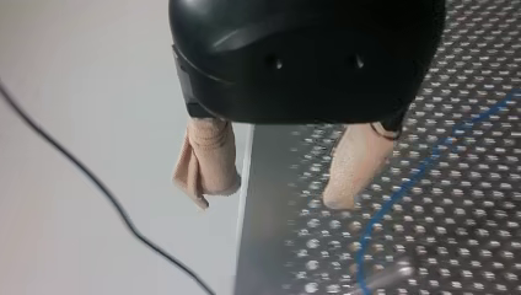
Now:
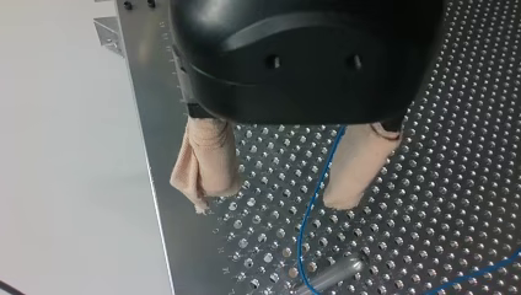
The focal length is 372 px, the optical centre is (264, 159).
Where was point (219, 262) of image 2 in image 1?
[287, 232]
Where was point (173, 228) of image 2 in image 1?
[256, 188]
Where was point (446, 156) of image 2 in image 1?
out of view
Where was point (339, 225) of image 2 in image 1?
[424, 238]
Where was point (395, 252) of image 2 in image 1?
[482, 287]
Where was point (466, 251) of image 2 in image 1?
out of view
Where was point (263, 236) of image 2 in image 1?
[337, 223]
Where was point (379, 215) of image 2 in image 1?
[475, 242]
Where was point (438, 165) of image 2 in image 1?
out of view
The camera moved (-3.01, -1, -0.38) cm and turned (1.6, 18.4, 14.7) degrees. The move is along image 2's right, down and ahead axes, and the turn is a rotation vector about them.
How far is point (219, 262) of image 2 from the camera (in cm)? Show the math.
Same point in image 1: (287, 232)
Lens distortion: small
Corrected for the turn = (287, 232) rotated by (-1.6, -18.4, -14.7) degrees = (187, 252)
Disparity in x = 187 - 219 = -32 px
Pixels from centre = 187 - 264 = -77 px
Depth = (focal length * move right - pixels from centre * move ahead) / disparity = (372 * (-3.01) - (-77) * (-0.38)) / (-32) = (-1119.72 - 29.26) / (-32) = -1148.98 / (-32) = 35.9 cm
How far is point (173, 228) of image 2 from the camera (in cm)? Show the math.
Same point in image 1: (256, 188)
Lens distortion: small
Corrected for the turn = (256, 188) rotated by (-1.6, -18.4, -14.7) degrees = (142, 218)
Disparity in x = 142 - 173 = -31 px
Pixels from centre = 142 - 264 = -122 px
Depth = (focal length * move right - pixels from centre * move ahead) / disparity = (372 * (-3.01) - (-122) * (-0.38)) / (-31) = (-1119.72 - 46.36) / (-31) = -1166.08 / (-31) = 37.6 cm
